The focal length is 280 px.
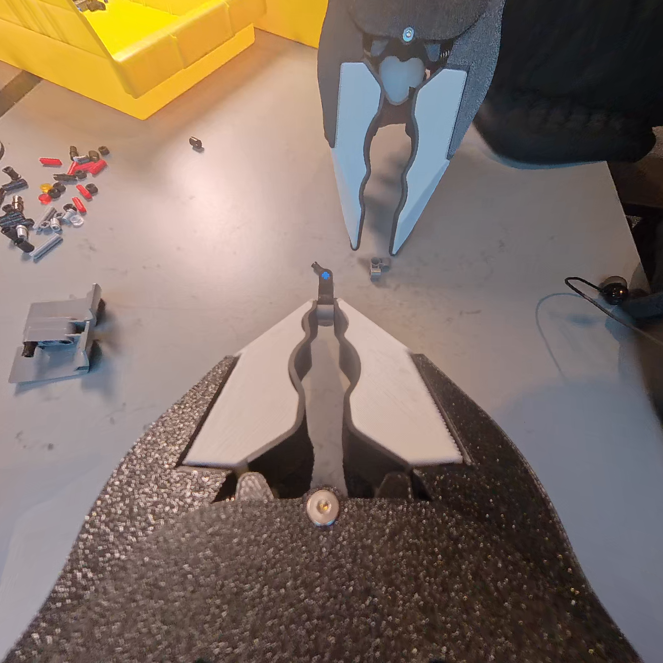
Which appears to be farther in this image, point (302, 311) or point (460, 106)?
point (460, 106)

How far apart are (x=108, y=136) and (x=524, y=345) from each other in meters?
0.40

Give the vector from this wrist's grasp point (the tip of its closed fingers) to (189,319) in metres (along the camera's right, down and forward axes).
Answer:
(-0.096, 0.006, 0.036)

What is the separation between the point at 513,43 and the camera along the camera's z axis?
236 mm

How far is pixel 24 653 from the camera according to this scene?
0.131ft

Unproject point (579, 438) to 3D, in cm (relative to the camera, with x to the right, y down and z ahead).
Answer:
(14.3, 6.2, 16.1)

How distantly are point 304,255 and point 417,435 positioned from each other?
6.72 inches

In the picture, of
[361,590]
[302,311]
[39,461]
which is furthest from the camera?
[39,461]

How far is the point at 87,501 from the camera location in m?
0.14

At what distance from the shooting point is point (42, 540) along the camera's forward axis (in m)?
0.14

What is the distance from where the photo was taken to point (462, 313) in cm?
19.4

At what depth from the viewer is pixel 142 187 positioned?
238 millimetres

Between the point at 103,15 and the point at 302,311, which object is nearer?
the point at 302,311

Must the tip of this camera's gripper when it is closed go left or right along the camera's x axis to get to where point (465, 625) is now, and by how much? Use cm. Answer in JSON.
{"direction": "right", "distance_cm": 1.9}

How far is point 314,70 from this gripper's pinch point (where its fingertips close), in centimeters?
33.0

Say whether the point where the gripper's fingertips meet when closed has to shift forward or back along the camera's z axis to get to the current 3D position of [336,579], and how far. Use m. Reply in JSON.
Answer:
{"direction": "back", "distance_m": 0.109}

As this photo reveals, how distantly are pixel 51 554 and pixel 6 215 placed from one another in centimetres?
24.2

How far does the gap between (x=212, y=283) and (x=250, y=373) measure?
136 mm

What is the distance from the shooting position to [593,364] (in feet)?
0.59

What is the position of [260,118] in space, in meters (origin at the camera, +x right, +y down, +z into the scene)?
(-0.072, -0.216, 0.281)

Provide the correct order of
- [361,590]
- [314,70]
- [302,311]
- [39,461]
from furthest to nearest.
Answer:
[314,70], [39,461], [302,311], [361,590]

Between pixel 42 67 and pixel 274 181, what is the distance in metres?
0.28

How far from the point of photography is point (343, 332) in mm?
119

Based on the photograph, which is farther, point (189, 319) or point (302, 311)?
point (189, 319)

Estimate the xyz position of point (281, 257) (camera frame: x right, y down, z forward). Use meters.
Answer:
(-0.038, -0.057, 0.211)

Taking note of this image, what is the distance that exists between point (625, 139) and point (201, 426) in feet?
1.32

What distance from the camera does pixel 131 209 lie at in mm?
228
